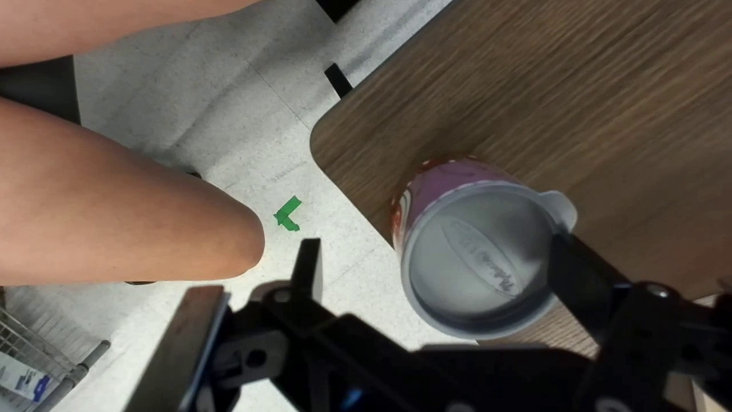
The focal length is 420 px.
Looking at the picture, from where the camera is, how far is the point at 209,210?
20.72 inches

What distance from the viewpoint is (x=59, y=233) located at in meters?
0.42

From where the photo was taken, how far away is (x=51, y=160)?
41.7 centimetres

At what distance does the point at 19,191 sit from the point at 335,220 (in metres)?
0.61

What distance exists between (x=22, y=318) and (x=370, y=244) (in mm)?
918

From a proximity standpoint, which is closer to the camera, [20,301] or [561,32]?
[561,32]

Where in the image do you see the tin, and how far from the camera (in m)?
(457, 257), 0.168 m

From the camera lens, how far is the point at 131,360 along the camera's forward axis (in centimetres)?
111.5

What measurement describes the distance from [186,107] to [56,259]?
21.13 inches

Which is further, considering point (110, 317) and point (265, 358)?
point (110, 317)

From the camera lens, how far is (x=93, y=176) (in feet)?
1.44

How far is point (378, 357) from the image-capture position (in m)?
0.08

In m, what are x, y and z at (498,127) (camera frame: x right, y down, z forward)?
(0.065, -0.039, 0.208)

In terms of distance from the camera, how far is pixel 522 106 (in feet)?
0.67

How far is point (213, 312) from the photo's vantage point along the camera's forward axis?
4.11 inches

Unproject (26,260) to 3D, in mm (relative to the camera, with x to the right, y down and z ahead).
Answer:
(-339, 54, 418)

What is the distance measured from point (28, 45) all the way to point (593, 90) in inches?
18.83

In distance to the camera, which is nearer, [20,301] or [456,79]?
[456,79]
